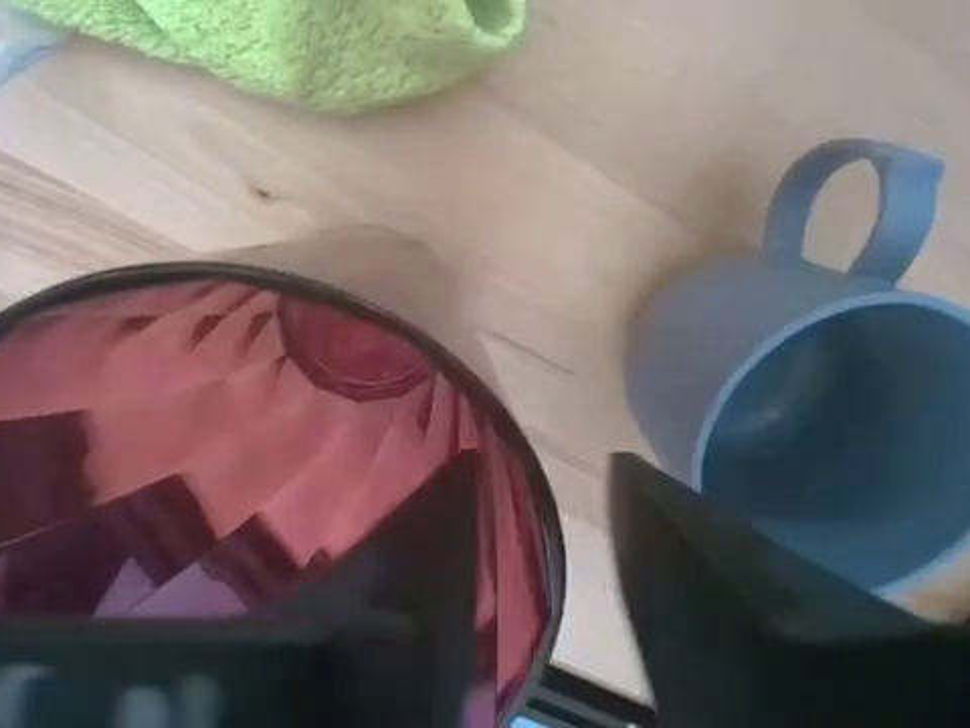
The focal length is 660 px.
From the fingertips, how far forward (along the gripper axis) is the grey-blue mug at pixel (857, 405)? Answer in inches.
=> 4.2
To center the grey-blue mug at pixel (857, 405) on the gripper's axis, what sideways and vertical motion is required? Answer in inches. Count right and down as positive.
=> (4.4, 1.4)
